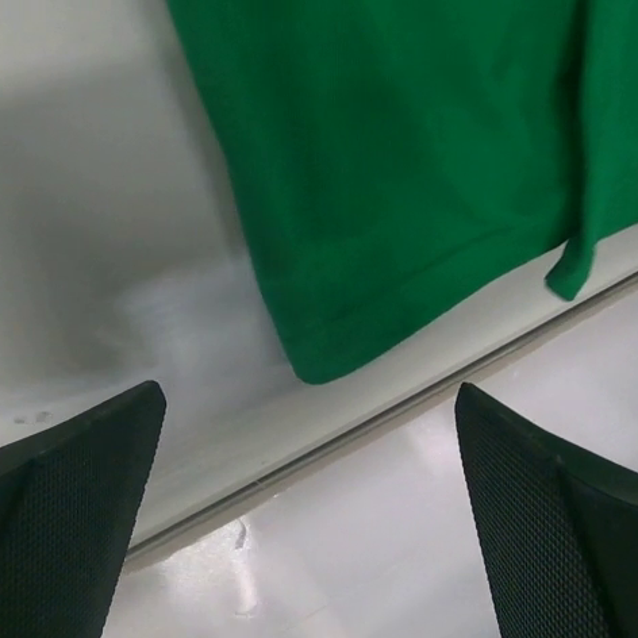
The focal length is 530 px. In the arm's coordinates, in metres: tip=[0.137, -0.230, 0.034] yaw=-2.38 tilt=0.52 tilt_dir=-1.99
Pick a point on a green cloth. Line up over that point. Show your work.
Green cloth: at (415, 148)
Going straight down, the gripper lands at: (273, 340)
Gap right in the image ~ 0.045 m
Gap up in the image ~ 0.054 m
Image right, in the arm's axes = (cos(yaw), sin(yaw)) = (cos(-2.38), sin(-2.38)) = (-0.724, -0.690)
Image up, in the arm's axes = (-sin(yaw), cos(yaw)) = (0.690, -0.724)
Move = gap right * image right + gap up * image up = 0.045 * (-0.724, -0.690) + 0.054 * (0.690, -0.724) = (0.005, -0.070) m
Goal = tip + move = (0.137, -0.230) + (0.005, -0.070) = (0.142, -0.300) m
Distance to move = sqrt(0.005**2 + (-0.070)**2) = 0.070 m
Lined up already (within 0.02 m)? 0.070 >= 0.02, so no
